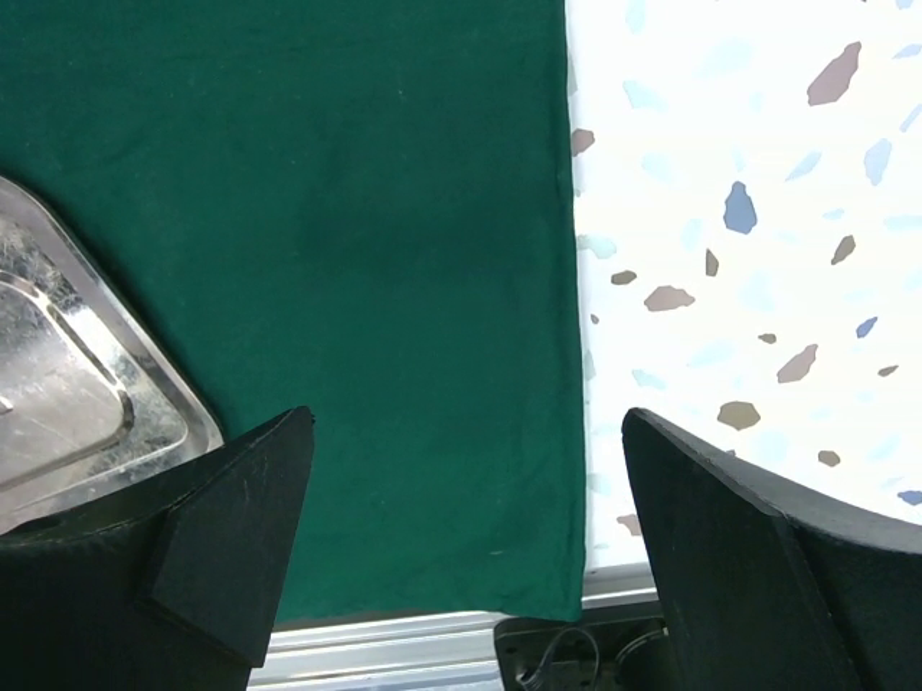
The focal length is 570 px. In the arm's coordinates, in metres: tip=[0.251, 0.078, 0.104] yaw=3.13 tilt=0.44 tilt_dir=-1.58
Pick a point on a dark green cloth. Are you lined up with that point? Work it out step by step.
Dark green cloth: pixel (321, 190)
Where the gripper would land: (469, 300)
Offset right in the picture ~ -0.056 m
Offset up in the picture ~ 0.045 m
Picture right, in the arm's axes = (cos(yaw), sin(yaw)) = (cos(3.13), sin(3.13)) = (-1.000, 0.012)
Picture up, in the arm's axes = (-sin(yaw), cos(yaw)) = (-0.012, -1.000)
Move = offset right * picture right + offset up * picture up = -0.056 * (-1.000, 0.012) + 0.045 * (-0.012, -1.000) = (0.055, -0.046) m
Target = tip + move = (0.251, 0.078) + (0.055, -0.046) = (0.306, 0.032) m
Distance to move = sqrt(0.055**2 + (-0.046)**2) = 0.072 m
Lined up (within 0.02 m)? 0.072 >= 0.02, so no
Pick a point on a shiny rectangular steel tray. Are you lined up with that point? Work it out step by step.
Shiny rectangular steel tray: pixel (101, 413)
Where the gripper would land: (469, 300)
Offset right in the picture ~ -0.169 m
Offset up in the picture ~ -0.054 m
Picture right, in the arm's axes = (cos(yaw), sin(yaw)) = (cos(3.13), sin(3.13)) = (-1.000, 0.012)
Picture up, in the arm's axes = (-sin(yaw), cos(yaw)) = (-0.012, -1.000)
Move = offset right * picture right + offset up * picture up = -0.169 * (-1.000, 0.012) + (-0.054) * (-0.012, -1.000) = (0.170, 0.052) m
Target = tip + move = (0.251, 0.078) + (0.170, 0.052) = (0.421, 0.130) m
Distance to move = sqrt(0.170**2 + 0.052**2) = 0.178 m
Lined up (within 0.02 m)? 0.178 >= 0.02, so no
